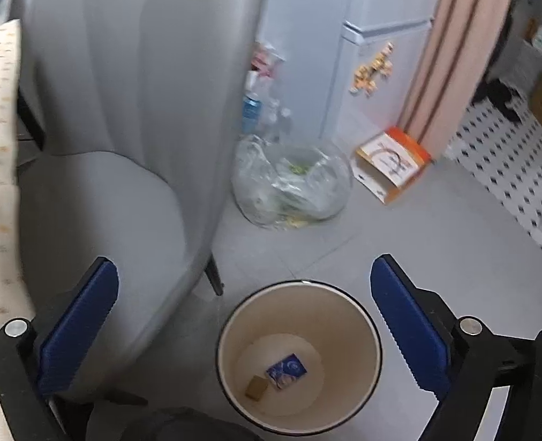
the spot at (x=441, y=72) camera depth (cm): 97.6
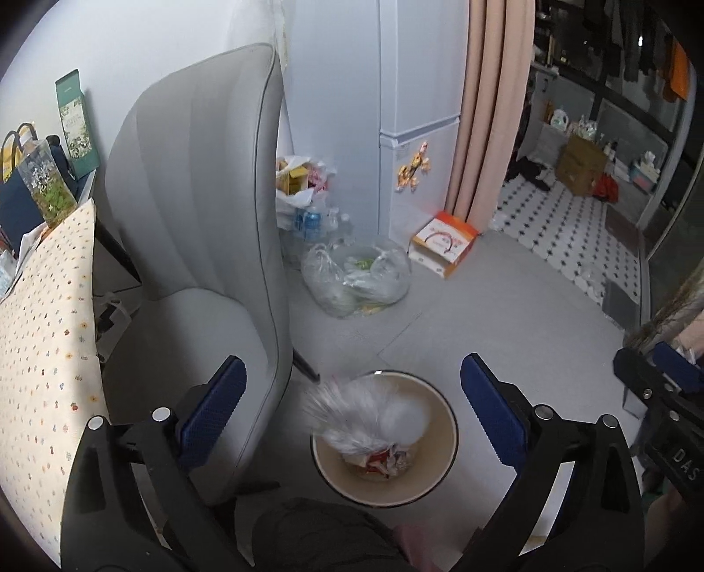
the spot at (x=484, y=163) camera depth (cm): 93.1
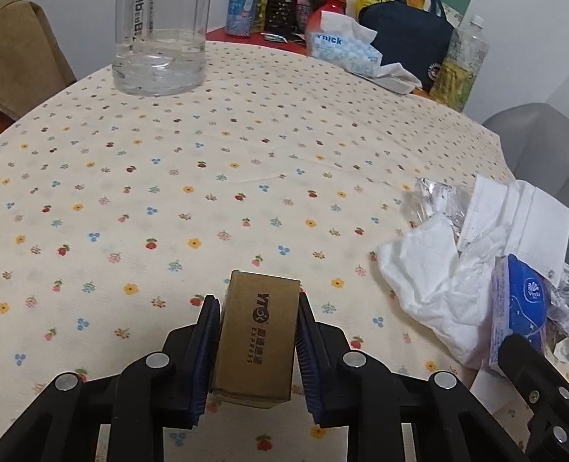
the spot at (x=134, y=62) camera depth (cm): 27.7
